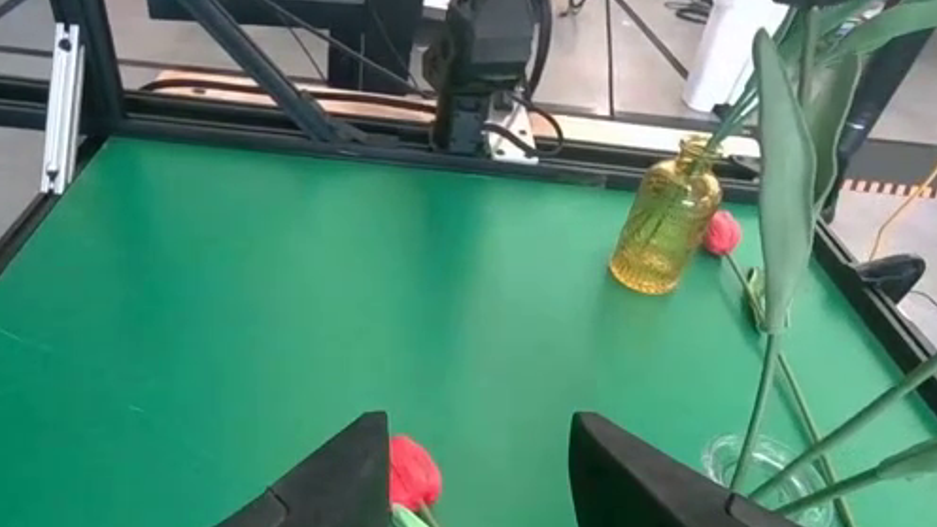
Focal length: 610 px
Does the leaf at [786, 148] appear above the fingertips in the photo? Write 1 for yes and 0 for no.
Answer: 1.
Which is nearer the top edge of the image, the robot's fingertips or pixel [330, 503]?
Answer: The robot's fingertips are nearer the top of the image than pixel [330, 503].
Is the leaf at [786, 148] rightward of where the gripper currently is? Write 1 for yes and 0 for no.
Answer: 1
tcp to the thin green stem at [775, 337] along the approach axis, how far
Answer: Roughly 4.5 inches ahead of the tips.
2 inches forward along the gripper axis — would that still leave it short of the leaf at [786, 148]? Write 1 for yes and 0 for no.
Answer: 1
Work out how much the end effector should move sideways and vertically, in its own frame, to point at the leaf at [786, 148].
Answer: You'd move 4.3 inches right and 1.8 inches up.
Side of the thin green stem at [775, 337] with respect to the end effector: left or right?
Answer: Right for the thin green stem at [775, 337].
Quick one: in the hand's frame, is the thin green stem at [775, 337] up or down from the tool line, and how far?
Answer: It's 0.9 inches down in the gripper's frame.
